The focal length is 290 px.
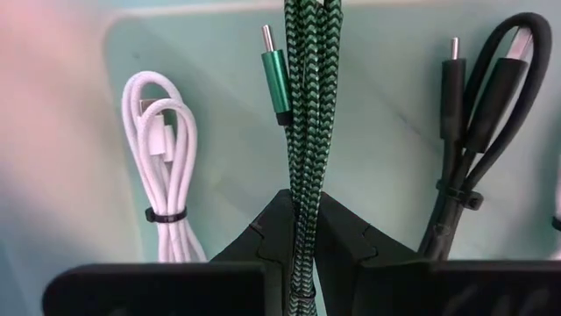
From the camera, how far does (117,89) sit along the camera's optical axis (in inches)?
5.42

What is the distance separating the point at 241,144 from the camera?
0.440 ft

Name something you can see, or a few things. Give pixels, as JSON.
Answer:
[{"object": "coiled white cable", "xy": [162, 202]}, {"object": "black cable", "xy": [478, 123]}, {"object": "green braided cable", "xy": [305, 132]}]

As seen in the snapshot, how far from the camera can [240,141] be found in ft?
0.439

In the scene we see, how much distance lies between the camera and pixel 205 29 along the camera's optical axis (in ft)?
0.392

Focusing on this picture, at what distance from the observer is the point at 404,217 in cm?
13.0

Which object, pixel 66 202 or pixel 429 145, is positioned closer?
pixel 429 145

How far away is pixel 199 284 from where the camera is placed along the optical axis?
0.034 meters

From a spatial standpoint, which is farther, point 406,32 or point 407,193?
point 407,193

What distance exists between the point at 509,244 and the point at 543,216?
0.69 inches

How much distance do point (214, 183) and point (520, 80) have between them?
13.1 cm

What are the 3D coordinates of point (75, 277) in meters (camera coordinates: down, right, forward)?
(0.015, -0.024, 0.034)

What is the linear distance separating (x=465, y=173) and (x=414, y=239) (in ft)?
0.131

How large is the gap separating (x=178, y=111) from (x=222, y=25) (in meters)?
0.040

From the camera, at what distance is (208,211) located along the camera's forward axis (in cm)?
15.0

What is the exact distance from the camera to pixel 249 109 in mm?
127

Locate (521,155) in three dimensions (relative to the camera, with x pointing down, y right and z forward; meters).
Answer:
(0.000, 0.096, 0.112)

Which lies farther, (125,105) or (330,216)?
(125,105)
